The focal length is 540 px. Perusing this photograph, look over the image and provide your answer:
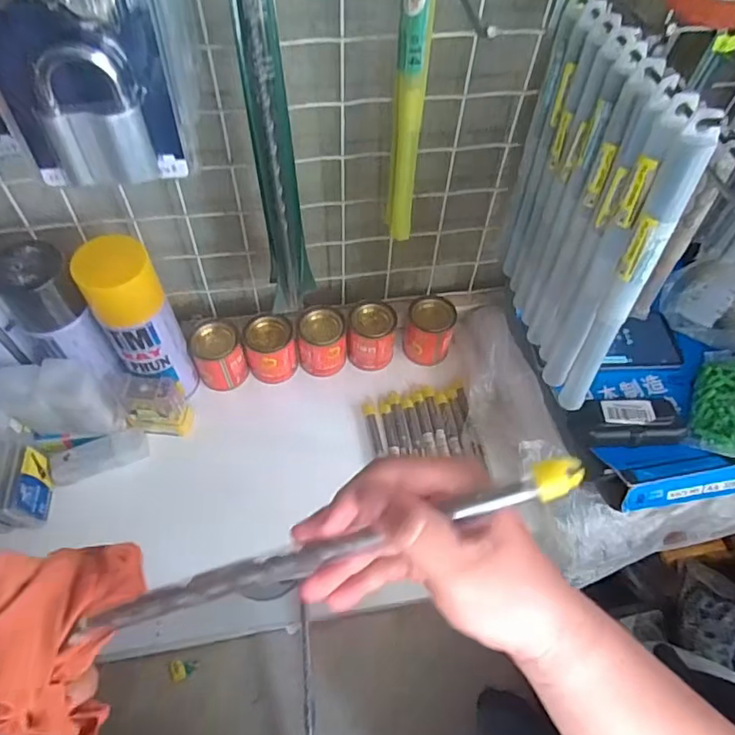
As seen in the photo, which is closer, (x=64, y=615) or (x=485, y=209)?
(x=64, y=615)

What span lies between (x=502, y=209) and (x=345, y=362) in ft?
0.821

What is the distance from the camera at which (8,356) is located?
0.502m

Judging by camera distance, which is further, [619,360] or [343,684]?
[343,684]

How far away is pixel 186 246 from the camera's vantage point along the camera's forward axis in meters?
0.585

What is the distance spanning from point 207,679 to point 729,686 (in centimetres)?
67.2

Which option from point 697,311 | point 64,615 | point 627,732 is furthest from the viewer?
point 697,311

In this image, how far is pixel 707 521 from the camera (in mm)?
566

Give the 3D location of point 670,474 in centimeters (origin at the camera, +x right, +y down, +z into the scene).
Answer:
(29.2, 10.3, 52.2)

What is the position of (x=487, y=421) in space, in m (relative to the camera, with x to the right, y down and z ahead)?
(0.133, 0.060, 0.600)

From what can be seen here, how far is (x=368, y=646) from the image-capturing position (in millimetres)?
791

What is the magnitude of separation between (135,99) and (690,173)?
12.31 inches

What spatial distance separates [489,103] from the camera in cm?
53.4

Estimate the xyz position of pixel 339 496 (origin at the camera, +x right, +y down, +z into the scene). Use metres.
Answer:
(-0.015, 0.067, 0.280)

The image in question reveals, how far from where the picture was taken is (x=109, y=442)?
0.559 metres

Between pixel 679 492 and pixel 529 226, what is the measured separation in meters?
0.291

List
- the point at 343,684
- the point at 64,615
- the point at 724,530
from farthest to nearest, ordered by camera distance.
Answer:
the point at 343,684 → the point at 724,530 → the point at 64,615

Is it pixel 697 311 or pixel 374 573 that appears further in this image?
pixel 697 311

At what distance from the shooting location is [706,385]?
22.69 inches

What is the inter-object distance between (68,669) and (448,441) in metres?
0.399

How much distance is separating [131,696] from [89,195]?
2.230 ft

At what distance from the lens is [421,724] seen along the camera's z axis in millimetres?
743

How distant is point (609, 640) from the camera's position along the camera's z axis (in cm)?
27.3
